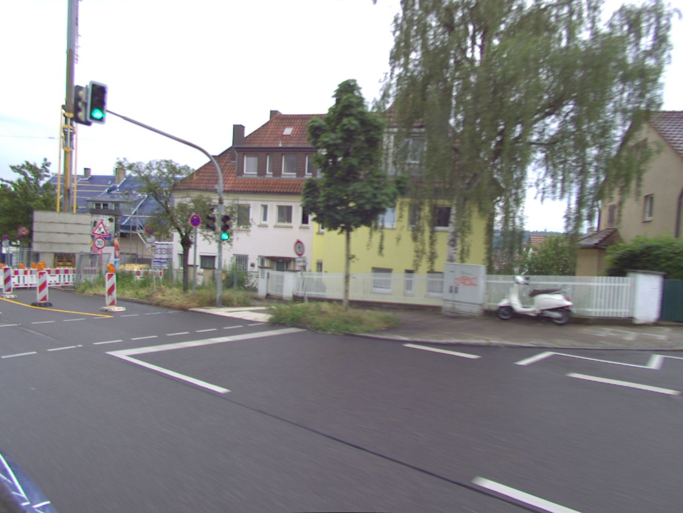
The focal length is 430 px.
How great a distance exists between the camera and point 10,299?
58.5 feet

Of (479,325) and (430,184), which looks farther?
(430,184)

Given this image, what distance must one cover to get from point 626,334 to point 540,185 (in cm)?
693

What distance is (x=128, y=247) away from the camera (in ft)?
130

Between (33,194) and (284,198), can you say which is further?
(33,194)

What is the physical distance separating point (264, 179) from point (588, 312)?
19820mm

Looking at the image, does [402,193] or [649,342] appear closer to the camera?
[649,342]

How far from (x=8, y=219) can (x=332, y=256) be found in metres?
23.3

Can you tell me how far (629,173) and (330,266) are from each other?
1241cm

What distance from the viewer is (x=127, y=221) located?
39.6 metres

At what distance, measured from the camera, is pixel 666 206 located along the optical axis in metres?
16.0

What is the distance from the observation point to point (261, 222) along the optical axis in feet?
83.7

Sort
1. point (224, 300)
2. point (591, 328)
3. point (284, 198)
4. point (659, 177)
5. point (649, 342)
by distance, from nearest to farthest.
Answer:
point (649, 342), point (591, 328), point (224, 300), point (659, 177), point (284, 198)

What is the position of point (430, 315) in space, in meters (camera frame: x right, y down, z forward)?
(2.60, 1.66, 12.44)

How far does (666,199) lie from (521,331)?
1101cm

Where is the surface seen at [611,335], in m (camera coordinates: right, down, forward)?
(5.80, 1.64, 9.11)

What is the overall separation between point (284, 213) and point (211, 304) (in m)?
11.5

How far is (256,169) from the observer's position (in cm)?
2627

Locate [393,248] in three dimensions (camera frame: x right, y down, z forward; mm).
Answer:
(2431, -379, 19821)

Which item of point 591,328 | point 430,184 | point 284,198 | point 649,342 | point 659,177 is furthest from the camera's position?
point 284,198

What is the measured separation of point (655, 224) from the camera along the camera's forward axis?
55.3 ft

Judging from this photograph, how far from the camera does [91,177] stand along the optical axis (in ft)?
151

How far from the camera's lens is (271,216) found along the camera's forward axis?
2516 centimetres
